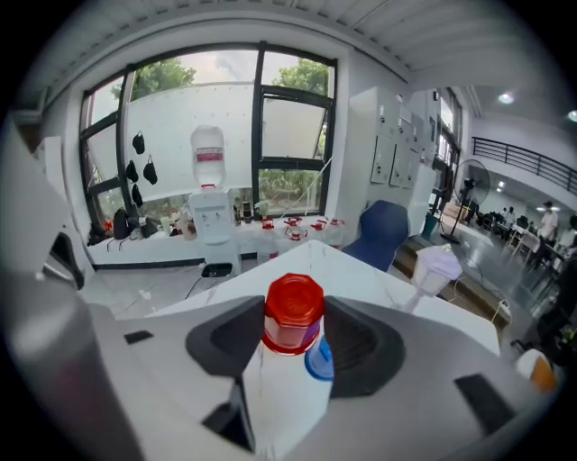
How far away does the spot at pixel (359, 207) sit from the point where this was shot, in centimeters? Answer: The depth is 125.3 cm.
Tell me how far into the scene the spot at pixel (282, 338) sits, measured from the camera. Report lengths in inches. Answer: The camera is 4.1 in from the spot at pixel (282, 338).
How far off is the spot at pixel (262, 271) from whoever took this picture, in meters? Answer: Approximately 0.365 m.
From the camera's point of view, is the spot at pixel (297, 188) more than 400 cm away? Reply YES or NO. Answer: NO
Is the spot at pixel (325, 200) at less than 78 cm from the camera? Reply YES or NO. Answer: NO
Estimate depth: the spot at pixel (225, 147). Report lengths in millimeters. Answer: Depth: 1269 mm.
